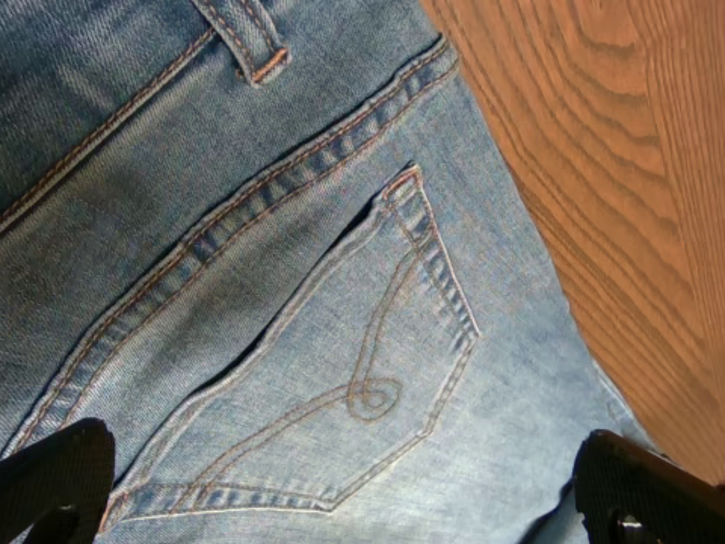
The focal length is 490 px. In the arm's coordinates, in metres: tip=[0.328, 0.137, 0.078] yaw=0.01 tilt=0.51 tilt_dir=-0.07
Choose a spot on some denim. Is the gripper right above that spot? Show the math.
Denim: pixel (203, 247)
Where the gripper would land: (215, 264)
Offset right in the picture ~ -0.003 m
Offset up in the picture ~ 0.007 m
Picture right, in the arm's axes = (cos(yaw), sin(yaw)) = (cos(0.01), sin(0.01)) = (1.000, 0.010)
Picture up, in the arm's axes = (-sin(yaw), cos(yaw)) = (-0.010, 1.000)
Move = offset right * picture right + offset up * picture up = -0.003 * (1.000, 0.010) + 0.007 * (-0.010, 1.000) = (-0.003, 0.007) m
Goal = tip + move = (0.328, 0.137) + (-0.003, 0.007) = (0.325, 0.144) m
Length of the move = sqrt((-0.003)**2 + 0.007**2) = 0.008 m
Lined up (within 0.02 m)? 0.008 < 0.02, so yes
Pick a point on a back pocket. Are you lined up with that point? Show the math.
Back pocket: pixel (327, 402)
Where the gripper would land: (215, 264)
Offset right in the picture ~ 0.037 m
Offset up in the picture ~ -0.072 m
Picture right, in the arm's axes = (cos(yaw), sin(yaw)) = (cos(0.01), sin(0.01)) = (1.000, 0.010)
Picture up, in the arm's axes = (-sin(yaw), cos(yaw)) = (-0.010, 1.000)
Move = offset right * picture right + offset up * picture up = 0.037 * (1.000, 0.010) + (-0.072) * (-0.010, 1.000) = (0.038, -0.072) m
Goal = tip + move = (0.328, 0.137) + (0.038, -0.072) = (0.366, 0.065) m
Length of the move = sqrt(0.038**2 + (-0.072)**2) = 0.081 m
Lined up (within 0.02 m)? 0.081 >= 0.02, so no
